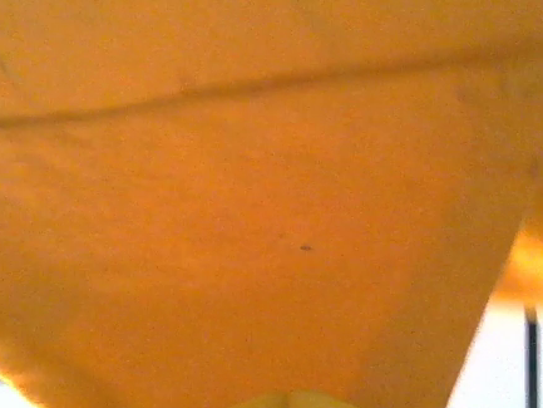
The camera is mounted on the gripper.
For this image, determine the depth of pixel (202, 197). Reply in plain English. Approximately 0.194 m.
For this image, determine the depth of pixel (495, 155). Reply in plain English. Approximately 0.169 m.
For this image, determine the depth of pixel (459, 4). Reply in plain English. Approximately 0.175 m.
For this image, determine the depth of pixel (418, 0). Reply in plain English. Approximately 0.179 m.
